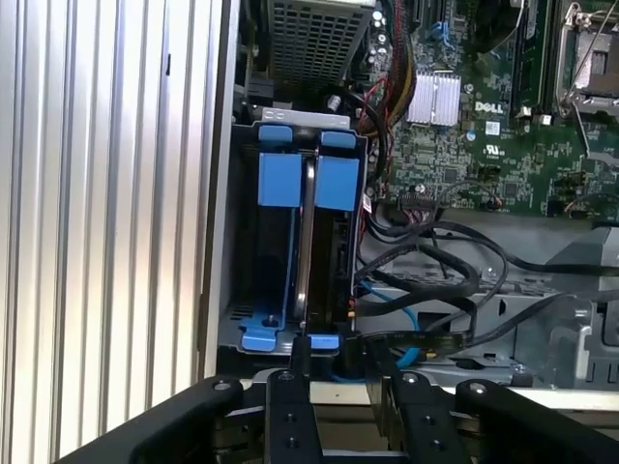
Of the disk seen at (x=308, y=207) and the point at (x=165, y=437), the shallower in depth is the point at (x=165, y=437).
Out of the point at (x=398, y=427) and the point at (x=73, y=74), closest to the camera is the point at (x=398, y=427).
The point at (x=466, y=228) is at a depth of 0.346 meters.
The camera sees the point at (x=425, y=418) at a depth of 0.090 meters.
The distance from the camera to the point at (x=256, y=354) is 0.191 meters.
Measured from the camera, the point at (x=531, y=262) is 0.361 meters away.
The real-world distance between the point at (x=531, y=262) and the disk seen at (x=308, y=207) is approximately 0.271 meters.
